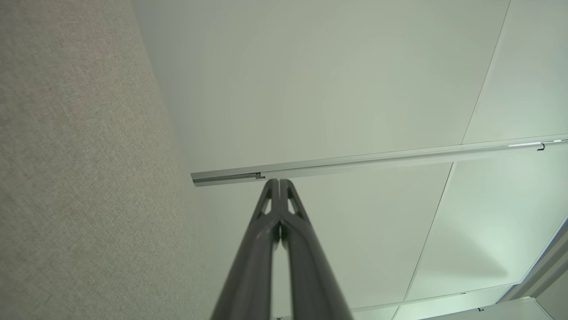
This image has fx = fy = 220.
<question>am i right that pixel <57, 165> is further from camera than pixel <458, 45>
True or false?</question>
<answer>False.</answer>
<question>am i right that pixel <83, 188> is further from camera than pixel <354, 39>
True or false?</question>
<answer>False.</answer>
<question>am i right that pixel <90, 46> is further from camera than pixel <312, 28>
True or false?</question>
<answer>False.</answer>
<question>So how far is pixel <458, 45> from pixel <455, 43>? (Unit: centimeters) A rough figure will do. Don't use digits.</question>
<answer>One centimetre.</answer>
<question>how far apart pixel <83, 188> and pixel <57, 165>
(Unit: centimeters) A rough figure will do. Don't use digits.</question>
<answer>Three centimetres.</answer>
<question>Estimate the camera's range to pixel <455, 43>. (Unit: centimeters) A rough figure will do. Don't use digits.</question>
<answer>Forty-eight centimetres.</answer>
